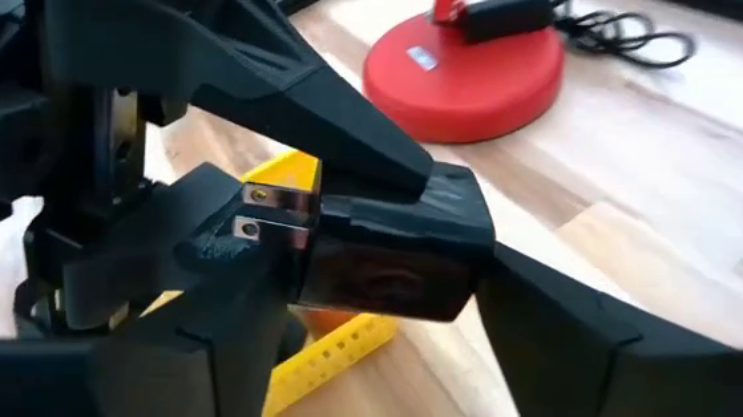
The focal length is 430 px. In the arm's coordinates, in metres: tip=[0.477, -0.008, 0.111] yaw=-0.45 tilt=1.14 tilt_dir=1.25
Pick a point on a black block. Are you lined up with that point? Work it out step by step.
Black block: at (387, 258)
Spot straight below the gripper: (381, 253)
Offset right in the image ≈ 0.003 m
Offset up in the image ≈ -0.012 m
Image right, in the arm's axes = (cos(yaw), sin(yaw)) = (cos(-0.45), sin(-0.45)) = (0.900, -0.435)
Image up, in the arm's axes = (-sin(yaw), cos(yaw)) = (0.435, 0.900)
Move = offset right × image right + offset up × image up = 0.003 × (0.900, -0.435) + (-0.012) × (0.435, 0.900) = (-0.003, -0.012) m
Goal = tip + move = (0.477, -0.008) + (-0.003, -0.012) = (0.474, -0.020) m
Length of the move = √((-0.003)² + (-0.012)²) = 0.012 m
Lined up (within 0.02 m)? 0.012 < 0.02, so yes
